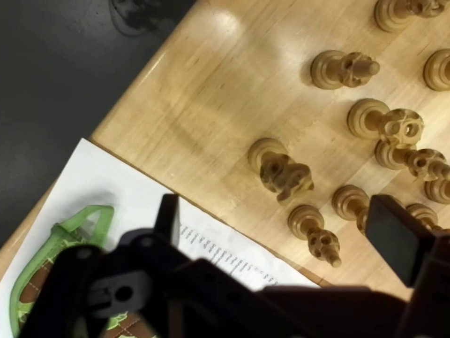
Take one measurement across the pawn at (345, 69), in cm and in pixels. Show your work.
Real size: about 1.9 cm
Edges: (345, 54), (345, 85)
Apparent size = 85 - 54 = 31 px
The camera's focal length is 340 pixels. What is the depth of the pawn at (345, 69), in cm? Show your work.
Depth = focal length * real size / apparent size = 340 * 1.9 / 31 = 20.8 cm
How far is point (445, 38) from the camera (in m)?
0.249
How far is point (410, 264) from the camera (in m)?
0.127
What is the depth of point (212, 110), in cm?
26.2
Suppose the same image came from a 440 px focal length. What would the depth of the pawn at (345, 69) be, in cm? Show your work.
Depth = focal length * real size / apparent size = 440 * 1.9 / 31 = 27.0 cm
